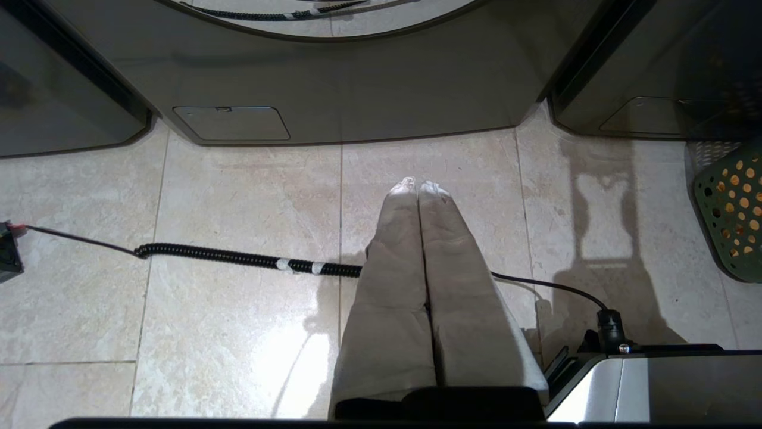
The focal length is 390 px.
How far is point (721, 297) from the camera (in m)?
0.65
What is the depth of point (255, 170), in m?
0.71
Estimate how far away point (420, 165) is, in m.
0.72
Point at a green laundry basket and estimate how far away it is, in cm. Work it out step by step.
Position in the image: (728, 182)
Edge pixels: (727, 155), (727, 271)
Span in the image = 271 - 155 = 116 px
Actual span: about 19.3 cm
Depth = focal length * actual span / span in the image = 390 * 19.3 / 116 = 64.9 cm
